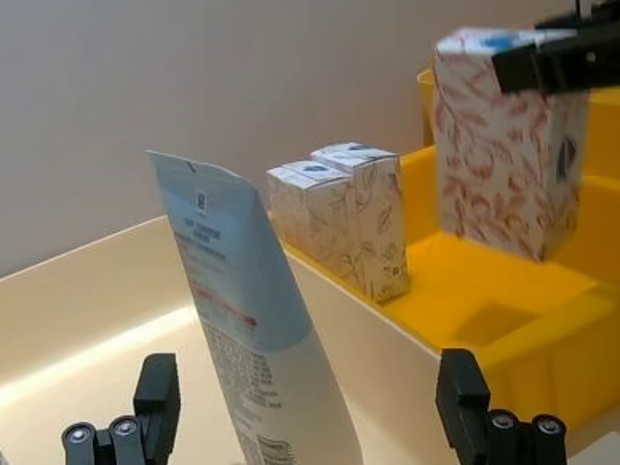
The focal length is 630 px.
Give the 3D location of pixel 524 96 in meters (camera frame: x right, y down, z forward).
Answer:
(0.089, -0.056, 0.266)

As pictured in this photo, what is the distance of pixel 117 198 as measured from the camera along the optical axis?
1.509 ft

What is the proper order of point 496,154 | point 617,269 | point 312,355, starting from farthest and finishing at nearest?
point 617,269, point 496,154, point 312,355

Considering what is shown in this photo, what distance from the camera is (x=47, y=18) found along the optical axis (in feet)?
1.344

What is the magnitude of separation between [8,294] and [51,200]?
7.3 cm

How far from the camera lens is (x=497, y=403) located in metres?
0.252

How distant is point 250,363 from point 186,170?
71mm

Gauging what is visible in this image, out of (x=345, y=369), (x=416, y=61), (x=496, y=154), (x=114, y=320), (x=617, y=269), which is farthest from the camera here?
(x=416, y=61)

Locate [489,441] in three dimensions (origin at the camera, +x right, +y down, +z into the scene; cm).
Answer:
(4.3, 5.0, 14.9)

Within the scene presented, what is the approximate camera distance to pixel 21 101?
41.6 centimetres

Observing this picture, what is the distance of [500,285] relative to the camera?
1.383ft

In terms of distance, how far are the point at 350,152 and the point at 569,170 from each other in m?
0.160

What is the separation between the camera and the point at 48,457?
1.208ft

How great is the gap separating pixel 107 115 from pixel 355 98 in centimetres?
19.7

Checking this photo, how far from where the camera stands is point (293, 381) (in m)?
0.217

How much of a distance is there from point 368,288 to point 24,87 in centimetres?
26.5

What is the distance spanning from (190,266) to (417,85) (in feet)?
1.181

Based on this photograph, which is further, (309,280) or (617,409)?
(309,280)

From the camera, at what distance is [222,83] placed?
470 millimetres

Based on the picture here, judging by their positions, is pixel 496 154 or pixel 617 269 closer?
pixel 496 154

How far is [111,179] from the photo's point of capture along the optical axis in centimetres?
45.5

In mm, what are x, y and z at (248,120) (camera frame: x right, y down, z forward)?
(-48, -86, 486)

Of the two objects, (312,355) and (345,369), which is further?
(345,369)
